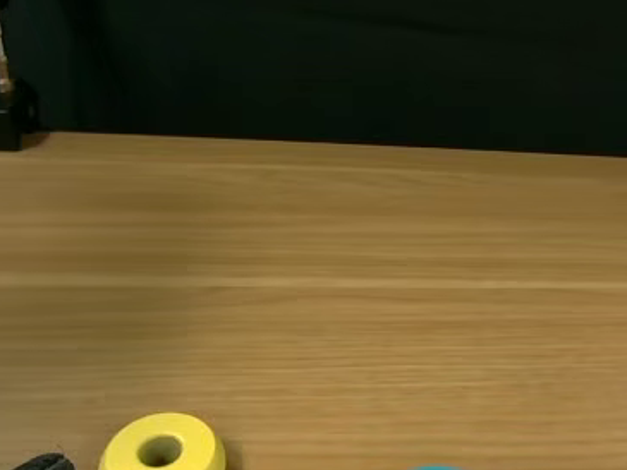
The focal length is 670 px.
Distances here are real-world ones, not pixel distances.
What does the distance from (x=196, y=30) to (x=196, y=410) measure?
1.446 feet

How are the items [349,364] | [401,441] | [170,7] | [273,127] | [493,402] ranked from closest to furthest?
[401,441] → [493,402] → [349,364] → [170,7] → [273,127]

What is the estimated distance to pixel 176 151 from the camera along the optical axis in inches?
23.37

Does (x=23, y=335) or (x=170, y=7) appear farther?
(x=170, y=7)

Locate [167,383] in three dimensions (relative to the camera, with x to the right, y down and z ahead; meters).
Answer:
(-0.071, 0.074, 0.341)

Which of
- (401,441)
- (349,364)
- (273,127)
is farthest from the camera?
(273,127)

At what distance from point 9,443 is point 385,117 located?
0.490 metres

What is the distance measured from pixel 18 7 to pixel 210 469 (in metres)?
0.544

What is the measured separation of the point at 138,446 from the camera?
0.913ft

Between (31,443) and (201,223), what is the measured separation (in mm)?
209

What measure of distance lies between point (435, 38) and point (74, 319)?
0.443m

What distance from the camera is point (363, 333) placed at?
0.380 meters

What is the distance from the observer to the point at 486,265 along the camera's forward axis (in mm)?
450

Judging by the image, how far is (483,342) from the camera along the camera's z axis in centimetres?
37.4

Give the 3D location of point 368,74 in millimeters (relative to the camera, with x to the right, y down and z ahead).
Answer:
(57, -162, 674)

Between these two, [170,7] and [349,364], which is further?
[170,7]

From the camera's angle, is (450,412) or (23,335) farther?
(23,335)

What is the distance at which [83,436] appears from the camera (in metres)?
0.310

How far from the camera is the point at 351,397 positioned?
0.334 meters

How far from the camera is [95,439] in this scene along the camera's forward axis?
0.308 meters

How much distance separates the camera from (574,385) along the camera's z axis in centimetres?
34.4

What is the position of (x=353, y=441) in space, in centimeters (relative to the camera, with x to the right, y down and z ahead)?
(1.9, 9.6, 30.8)

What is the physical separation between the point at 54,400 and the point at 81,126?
43.6cm
